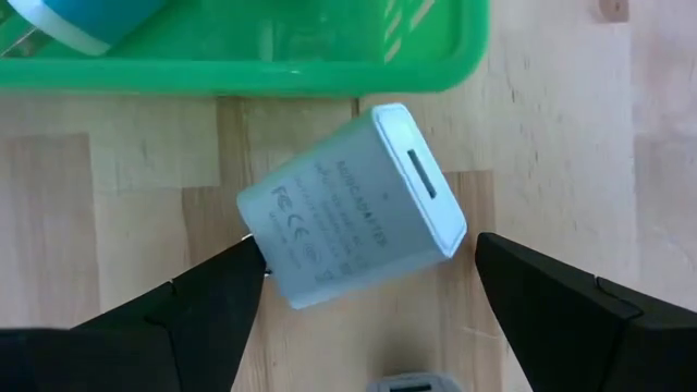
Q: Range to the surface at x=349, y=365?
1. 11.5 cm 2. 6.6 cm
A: 1.
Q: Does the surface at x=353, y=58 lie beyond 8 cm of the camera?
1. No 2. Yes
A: 2.
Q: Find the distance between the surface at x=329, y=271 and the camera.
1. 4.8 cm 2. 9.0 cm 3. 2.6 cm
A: 2.
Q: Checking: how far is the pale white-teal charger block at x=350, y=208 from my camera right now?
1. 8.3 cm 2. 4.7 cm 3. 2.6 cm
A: 1.
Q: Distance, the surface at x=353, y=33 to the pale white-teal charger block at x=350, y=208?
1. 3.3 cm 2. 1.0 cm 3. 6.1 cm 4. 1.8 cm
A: 3.
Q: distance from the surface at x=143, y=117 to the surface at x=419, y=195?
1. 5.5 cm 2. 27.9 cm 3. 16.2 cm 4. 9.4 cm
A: 4.
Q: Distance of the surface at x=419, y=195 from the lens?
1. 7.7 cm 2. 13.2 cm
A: 1.
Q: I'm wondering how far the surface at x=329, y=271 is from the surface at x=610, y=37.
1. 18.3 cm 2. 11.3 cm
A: 2.
